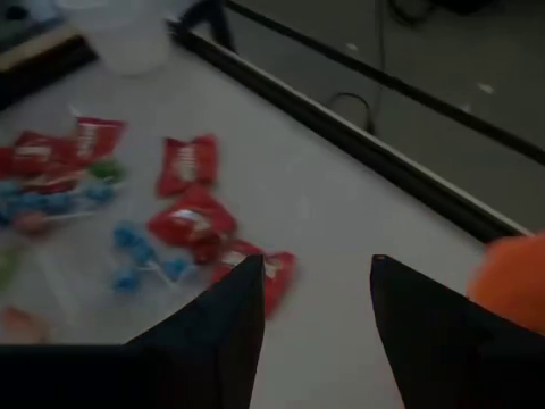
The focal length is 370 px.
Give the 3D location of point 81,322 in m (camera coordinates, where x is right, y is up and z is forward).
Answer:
(-0.183, -0.113, 0.360)

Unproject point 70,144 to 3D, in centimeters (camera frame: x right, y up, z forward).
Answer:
(-26.5, 7.9, 49.6)

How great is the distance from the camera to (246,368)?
0.264ft

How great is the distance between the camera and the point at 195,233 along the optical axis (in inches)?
14.70

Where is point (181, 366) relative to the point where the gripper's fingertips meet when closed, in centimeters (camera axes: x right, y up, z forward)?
(-2.6, 0.0, -6.4)

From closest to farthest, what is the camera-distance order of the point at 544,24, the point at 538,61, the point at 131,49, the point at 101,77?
the point at 131,49, the point at 101,77, the point at 538,61, the point at 544,24

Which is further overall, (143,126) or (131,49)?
(131,49)

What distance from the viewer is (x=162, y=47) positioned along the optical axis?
1.925 ft

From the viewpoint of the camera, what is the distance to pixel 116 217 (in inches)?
16.87

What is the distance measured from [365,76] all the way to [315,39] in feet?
1.425

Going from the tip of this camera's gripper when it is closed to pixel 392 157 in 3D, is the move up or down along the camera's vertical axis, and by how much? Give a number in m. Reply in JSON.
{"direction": "up", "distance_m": 0.070}

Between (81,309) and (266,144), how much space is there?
268mm

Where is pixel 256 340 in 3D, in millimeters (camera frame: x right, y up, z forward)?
(-4, -33, 90)

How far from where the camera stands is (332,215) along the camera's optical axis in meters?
0.385

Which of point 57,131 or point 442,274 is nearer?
point 442,274

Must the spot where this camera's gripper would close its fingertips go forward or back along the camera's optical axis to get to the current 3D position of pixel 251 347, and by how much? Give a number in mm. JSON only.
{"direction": "back", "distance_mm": 25}

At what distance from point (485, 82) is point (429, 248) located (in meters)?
1.625

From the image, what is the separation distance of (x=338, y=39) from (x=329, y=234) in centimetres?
189.7

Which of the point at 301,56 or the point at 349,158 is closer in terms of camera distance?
the point at 349,158

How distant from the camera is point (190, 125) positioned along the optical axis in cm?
50.1

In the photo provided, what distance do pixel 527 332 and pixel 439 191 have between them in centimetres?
33.1

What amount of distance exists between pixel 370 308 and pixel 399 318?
10.02 inches

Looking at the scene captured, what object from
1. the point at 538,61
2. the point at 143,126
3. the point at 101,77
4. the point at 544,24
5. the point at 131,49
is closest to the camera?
the point at 143,126

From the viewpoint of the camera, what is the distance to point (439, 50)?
1.797 metres

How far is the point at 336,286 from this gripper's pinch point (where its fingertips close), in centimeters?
24.2

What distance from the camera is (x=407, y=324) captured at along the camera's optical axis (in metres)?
0.081

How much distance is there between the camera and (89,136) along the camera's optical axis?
0.499 m
